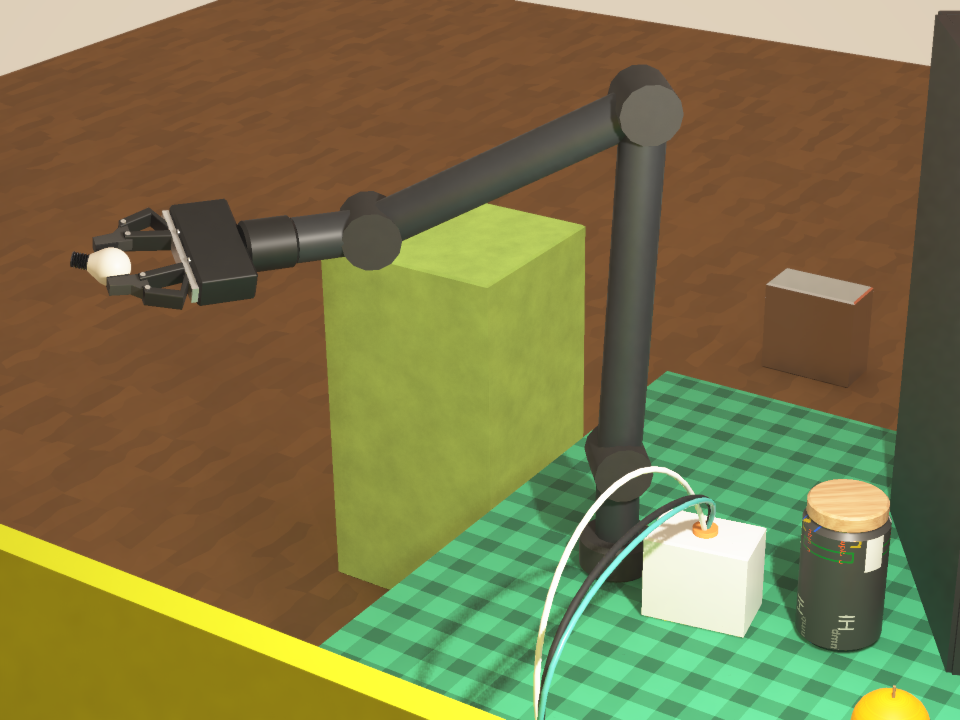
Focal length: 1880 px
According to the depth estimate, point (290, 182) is 5.33 metres from the camera.
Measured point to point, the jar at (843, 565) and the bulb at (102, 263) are 0.65 metres apart.
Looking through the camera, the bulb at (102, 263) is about 1.52 metres away.
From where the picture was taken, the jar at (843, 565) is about 1.54 metres away.
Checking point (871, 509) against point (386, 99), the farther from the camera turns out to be point (386, 99).
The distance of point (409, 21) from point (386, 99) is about 0.91 metres.
